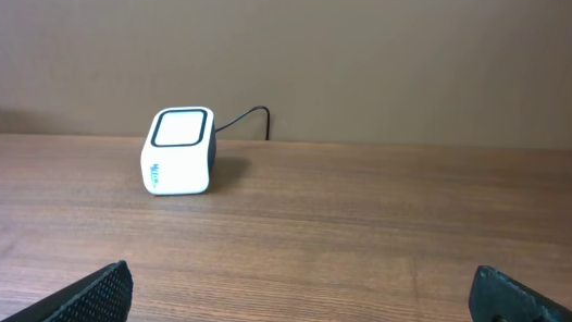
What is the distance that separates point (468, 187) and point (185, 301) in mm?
385

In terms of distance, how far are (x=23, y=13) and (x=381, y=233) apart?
68.5 cm

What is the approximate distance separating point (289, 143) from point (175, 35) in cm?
26.4

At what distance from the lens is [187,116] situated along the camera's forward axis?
52.4 centimetres

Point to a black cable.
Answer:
[268,121]

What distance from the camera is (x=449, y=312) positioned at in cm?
30.0

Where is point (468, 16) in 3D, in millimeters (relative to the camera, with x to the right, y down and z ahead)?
(269, -212, 500)

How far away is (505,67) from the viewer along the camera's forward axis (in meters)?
0.52

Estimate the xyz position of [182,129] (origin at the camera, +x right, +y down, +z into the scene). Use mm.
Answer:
(-146, -44, 503)

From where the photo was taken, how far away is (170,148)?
1.566ft

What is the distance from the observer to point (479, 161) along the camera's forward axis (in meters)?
0.54

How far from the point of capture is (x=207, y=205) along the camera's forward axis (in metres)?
0.47

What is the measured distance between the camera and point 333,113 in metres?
0.61

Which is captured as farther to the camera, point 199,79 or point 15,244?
point 199,79

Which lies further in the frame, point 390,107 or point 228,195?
point 390,107

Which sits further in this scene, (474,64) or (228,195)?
(474,64)

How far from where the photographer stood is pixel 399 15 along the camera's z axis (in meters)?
0.52

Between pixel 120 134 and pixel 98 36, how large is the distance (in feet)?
0.60

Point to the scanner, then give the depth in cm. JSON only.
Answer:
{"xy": [181, 150], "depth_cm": 47.3}
